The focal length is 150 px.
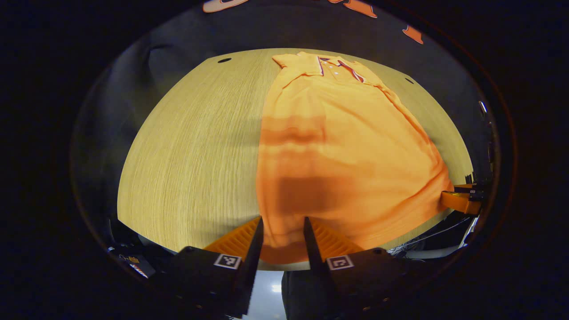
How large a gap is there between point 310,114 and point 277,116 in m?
0.050

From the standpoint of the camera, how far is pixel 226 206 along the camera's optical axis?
14.5 centimetres

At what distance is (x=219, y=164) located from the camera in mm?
168

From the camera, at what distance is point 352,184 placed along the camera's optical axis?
6.03 inches

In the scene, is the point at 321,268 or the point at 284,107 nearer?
the point at 321,268

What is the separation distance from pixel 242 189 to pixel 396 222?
0.204 meters

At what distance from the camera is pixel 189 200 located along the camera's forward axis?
0.477 ft

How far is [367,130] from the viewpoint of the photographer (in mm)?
189

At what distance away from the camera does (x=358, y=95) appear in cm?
23.2

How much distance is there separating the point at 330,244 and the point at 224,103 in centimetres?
28.0

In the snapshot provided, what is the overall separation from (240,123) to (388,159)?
0.228 metres

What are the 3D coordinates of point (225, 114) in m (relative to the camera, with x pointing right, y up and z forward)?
(-0.099, 0.094, 0.211)

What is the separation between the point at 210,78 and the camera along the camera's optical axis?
0.297m

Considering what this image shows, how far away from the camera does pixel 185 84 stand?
0.303 metres

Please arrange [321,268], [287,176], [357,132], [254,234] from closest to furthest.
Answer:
[321,268]
[254,234]
[287,176]
[357,132]

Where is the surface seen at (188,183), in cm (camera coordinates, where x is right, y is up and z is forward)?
(-12.7, -3.1, 15.6)

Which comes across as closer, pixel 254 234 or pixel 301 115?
pixel 254 234

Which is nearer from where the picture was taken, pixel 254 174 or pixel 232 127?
pixel 254 174

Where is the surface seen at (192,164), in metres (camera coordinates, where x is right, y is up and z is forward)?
(-0.127, -0.002, 0.168)

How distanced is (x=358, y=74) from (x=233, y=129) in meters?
0.361

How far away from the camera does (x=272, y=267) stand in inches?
4.59

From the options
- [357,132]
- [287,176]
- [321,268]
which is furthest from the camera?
[357,132]

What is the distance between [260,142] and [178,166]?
131 millimetres
